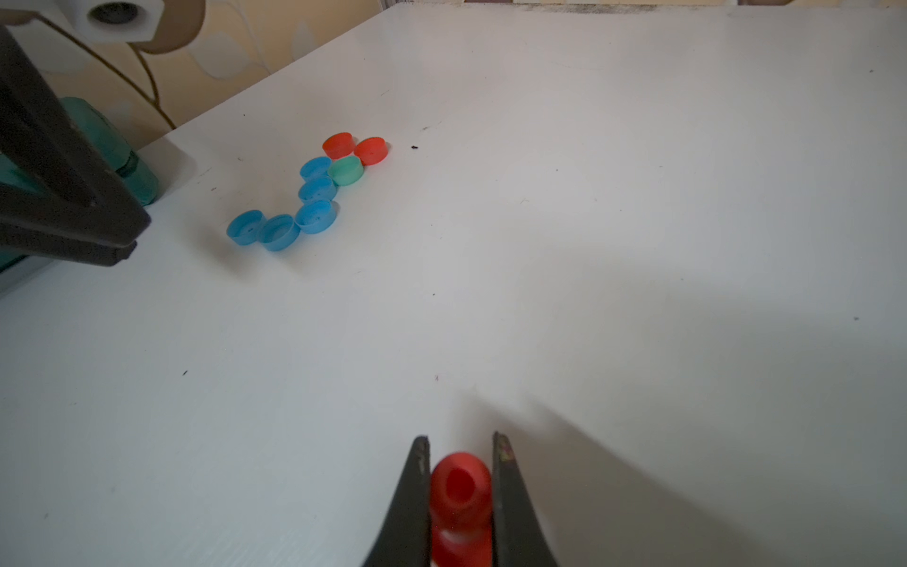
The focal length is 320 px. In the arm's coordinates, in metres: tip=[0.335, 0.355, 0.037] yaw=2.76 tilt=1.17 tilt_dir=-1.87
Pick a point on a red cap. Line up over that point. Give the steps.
Red cap: at (338, 146)
Where the gripper would land: (463, 459)
Error right in the image ≈ -0.115 m
Error up in the image ≈ 0.235 m
Image right, in the arm's axes = (cos(yaw), sin(yaw)) = (cos(2.76), sin(2.76)) = (-0.928, 0.372)
Image up, in the arm's axes = (-sin(yaw), cos(yaw)) = (-0.372, -0.928)
Move = error right × image right + error up × image up = -0.115 × (-0.928, 0.372) + 0.235 × (-0.372, -0.928) = (0.019, -0.261) m
New position = tip + move = (0.335, 0.355) + (0.019, -0.261) = (0.354, 0.094) m
Distance to move = √(0.019² + (-0.261)²) = 0.262 m
Lined up before moving (within 0.02 m)? 0.262 ≥ 0.02, so no
